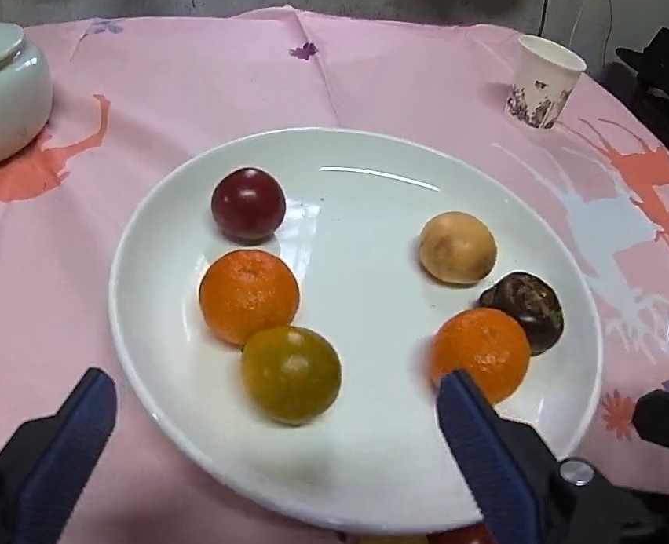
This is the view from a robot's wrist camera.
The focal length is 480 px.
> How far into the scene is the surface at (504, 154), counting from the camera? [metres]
Approx. 0.393 m.
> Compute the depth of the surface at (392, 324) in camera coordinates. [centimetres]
Approx. 25.1 cm.
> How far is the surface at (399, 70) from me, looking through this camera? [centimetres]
Approx. 45.9 cm.
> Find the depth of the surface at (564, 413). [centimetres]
Approx. 20.7 cm.
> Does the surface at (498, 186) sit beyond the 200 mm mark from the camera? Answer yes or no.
Yes.
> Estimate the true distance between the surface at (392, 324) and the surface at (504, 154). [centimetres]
Approx. 22.5 cm.
